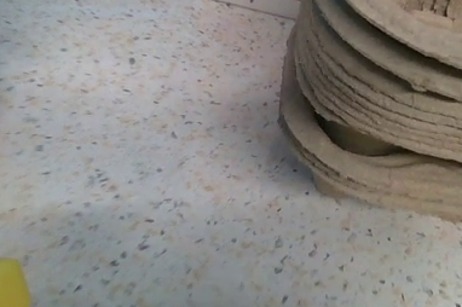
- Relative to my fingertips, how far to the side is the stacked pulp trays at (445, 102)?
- right: 0.05m
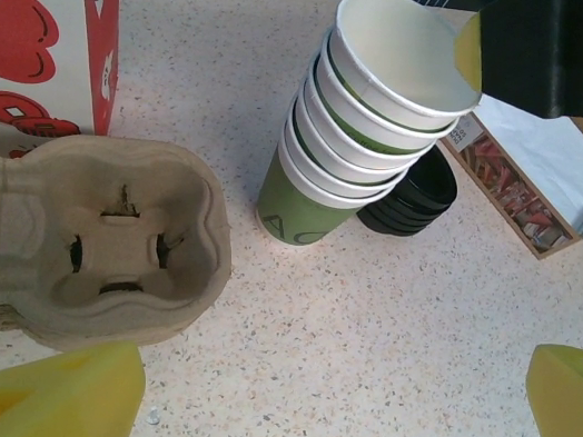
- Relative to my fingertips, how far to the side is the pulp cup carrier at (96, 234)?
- left: 0.14m
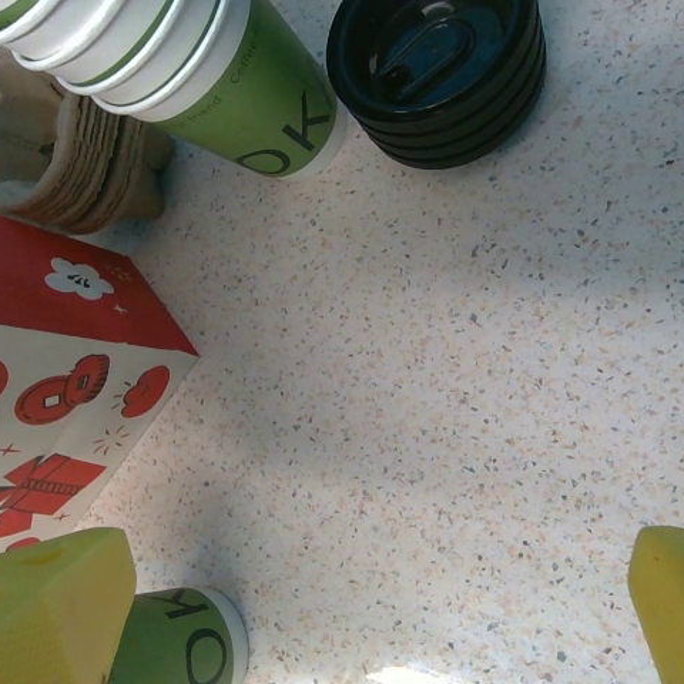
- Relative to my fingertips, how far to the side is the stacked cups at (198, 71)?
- left: 0.07m
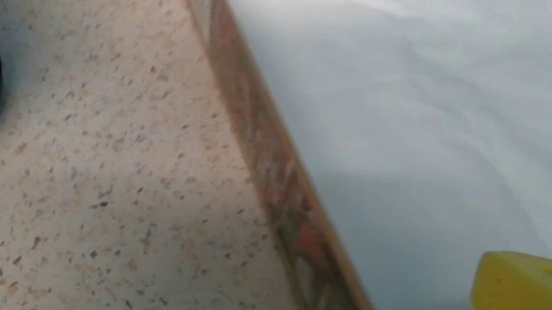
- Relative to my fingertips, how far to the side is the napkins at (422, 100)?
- right: 0.08m
